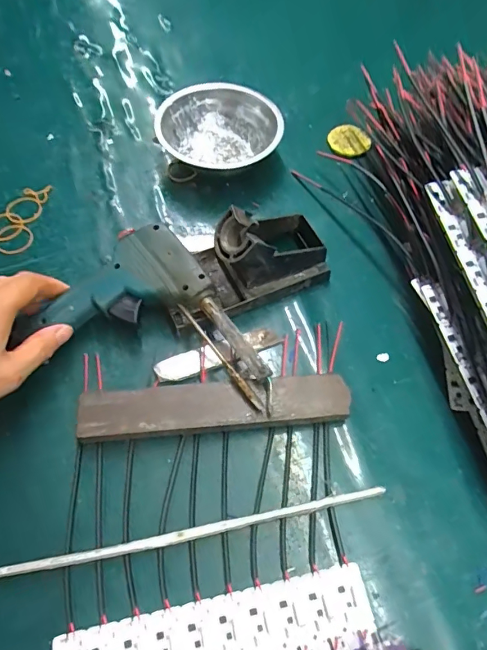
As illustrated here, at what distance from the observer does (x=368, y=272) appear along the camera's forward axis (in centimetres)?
41.8

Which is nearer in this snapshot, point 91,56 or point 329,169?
point 329,169

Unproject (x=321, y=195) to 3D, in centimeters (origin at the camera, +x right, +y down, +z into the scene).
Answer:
(7.8, -12.8, 44.2)

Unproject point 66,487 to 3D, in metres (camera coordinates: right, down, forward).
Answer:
(-0.127, 0.116, 0.311)

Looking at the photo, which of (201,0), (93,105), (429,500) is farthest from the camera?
(201,0)

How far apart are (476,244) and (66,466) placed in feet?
1.114

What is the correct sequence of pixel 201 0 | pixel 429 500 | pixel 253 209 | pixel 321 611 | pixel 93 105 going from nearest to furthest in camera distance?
1. pixel 321 611
2. pixel 429 500
3. pixel 253 209
4. pixel 93 105
5. pixel 201 0

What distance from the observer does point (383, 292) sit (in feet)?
1.325

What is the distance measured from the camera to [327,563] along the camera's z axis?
11.44 inches

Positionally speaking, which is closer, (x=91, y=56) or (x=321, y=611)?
(x=321, y=611)

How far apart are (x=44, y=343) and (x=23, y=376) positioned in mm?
29

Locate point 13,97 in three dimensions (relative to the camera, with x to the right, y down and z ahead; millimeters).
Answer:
(-291, -287, 570)

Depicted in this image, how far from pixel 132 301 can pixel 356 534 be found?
0.792ft

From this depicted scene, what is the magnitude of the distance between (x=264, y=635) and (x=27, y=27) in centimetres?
68.7

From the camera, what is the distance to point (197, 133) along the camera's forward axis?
0.495 metres

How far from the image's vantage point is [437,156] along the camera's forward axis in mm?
400

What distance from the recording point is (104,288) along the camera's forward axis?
1.155 feet

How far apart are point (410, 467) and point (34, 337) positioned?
0.963 ft

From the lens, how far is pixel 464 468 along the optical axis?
1.060 ft

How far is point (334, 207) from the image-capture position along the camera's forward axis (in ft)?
1.456

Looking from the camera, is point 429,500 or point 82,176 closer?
point 429,500

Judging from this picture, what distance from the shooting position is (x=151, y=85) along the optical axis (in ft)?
1.861

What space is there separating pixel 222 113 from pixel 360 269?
0.776ft
